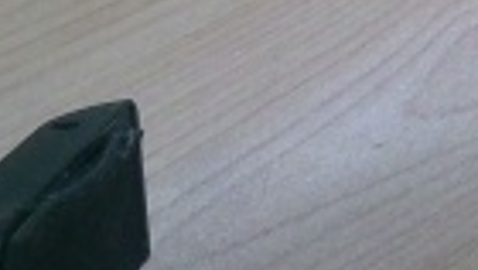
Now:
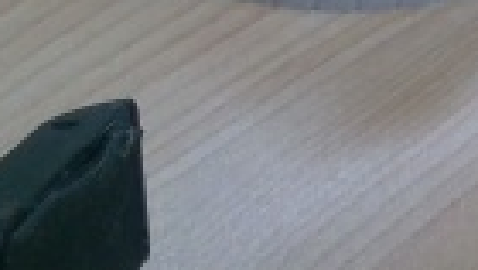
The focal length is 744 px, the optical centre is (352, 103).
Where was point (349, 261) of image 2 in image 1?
out of view
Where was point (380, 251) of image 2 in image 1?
out of view
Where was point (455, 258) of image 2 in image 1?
out of view
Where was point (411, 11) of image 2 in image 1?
out of view
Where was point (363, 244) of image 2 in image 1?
out of view
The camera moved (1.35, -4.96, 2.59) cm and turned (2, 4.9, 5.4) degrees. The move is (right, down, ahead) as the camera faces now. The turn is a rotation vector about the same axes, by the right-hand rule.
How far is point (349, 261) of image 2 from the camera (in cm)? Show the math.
Match in image 1: out of view, so can't triangulate
Depth by eye ≈ 14.7 cm
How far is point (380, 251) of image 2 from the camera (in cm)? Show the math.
Match in image 1: out of view, so can't triangulate
Depth by eye ≈ 14.9 cm
